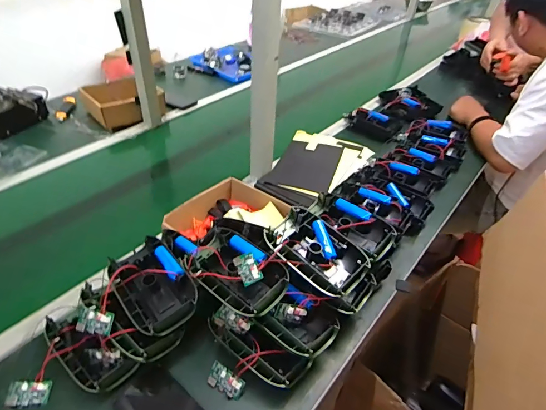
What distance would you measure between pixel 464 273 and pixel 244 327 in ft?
2.875

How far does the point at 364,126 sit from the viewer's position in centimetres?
112.5

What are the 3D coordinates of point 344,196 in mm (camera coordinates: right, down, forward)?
(152, -18, 795)

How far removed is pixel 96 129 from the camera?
43.09 inches

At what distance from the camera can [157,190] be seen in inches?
46.18

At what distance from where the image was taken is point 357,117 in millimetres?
1164

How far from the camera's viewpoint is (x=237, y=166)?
3.718 feet

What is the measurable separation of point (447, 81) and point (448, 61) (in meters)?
0.086

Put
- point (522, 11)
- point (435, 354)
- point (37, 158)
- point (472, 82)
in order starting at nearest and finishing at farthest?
point (37, 158) → point (522, 11) → point (435, 354) → point (472, 82)

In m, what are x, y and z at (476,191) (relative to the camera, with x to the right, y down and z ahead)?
(0.717, -0.047, 1.328)

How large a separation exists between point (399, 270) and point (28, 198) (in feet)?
2.953

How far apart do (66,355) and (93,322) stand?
0.249ft

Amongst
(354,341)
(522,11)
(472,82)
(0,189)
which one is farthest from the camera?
(472,82)

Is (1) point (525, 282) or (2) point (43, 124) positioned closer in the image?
(1) point (525, 282)

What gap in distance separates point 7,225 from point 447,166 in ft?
3.681

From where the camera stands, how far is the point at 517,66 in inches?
51.37

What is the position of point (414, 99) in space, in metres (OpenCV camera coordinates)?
(0.465, -0.344, 1.246)

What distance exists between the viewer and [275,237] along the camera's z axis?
583 millimetres

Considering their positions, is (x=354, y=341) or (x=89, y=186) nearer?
(x=354, y=341)

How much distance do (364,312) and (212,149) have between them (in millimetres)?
684

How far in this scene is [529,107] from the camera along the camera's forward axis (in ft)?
3.101

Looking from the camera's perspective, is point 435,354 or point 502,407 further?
point 435,354

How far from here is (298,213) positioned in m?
0.606
